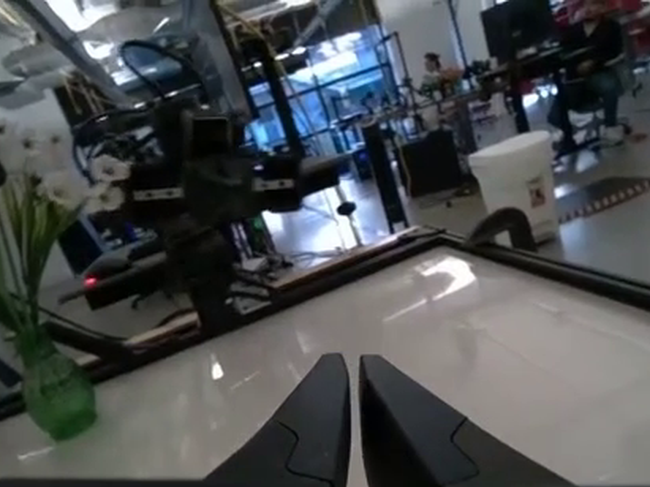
Input: Estimate the physical length of the green vase from the picture.
Options: 215 mm | 118 mm
Output: 118 mm
